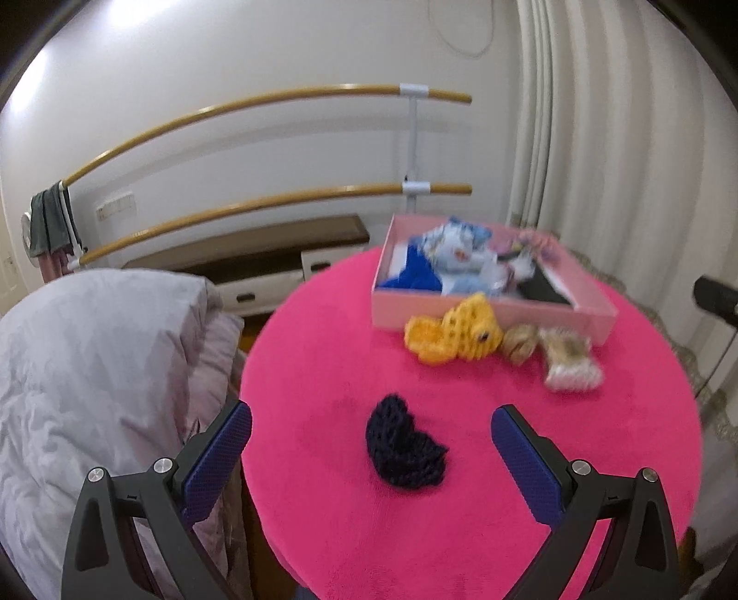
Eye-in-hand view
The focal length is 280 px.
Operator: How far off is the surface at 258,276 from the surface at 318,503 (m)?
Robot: 1.65 m
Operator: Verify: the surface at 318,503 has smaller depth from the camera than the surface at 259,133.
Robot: yes
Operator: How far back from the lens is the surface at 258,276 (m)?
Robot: 1.67 m
